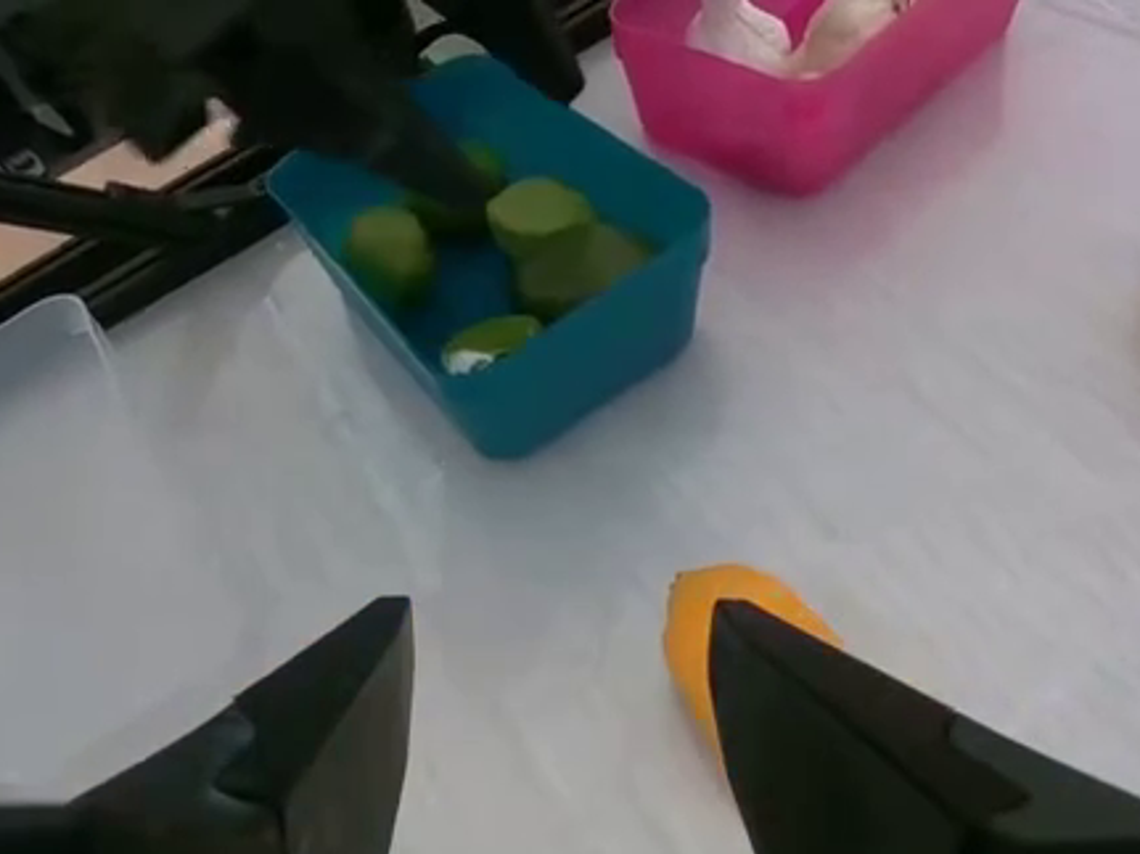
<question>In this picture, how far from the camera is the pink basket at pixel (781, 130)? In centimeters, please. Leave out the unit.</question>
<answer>36.8</answer>
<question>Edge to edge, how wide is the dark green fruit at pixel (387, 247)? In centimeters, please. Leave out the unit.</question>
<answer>4.9</answer>
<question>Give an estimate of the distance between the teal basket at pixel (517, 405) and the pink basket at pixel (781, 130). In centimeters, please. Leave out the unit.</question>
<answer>17.4</answer>
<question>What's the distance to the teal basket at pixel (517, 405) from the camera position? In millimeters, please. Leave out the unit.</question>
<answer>324</answer>
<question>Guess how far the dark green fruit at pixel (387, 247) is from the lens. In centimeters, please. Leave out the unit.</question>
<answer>39.1</answer>
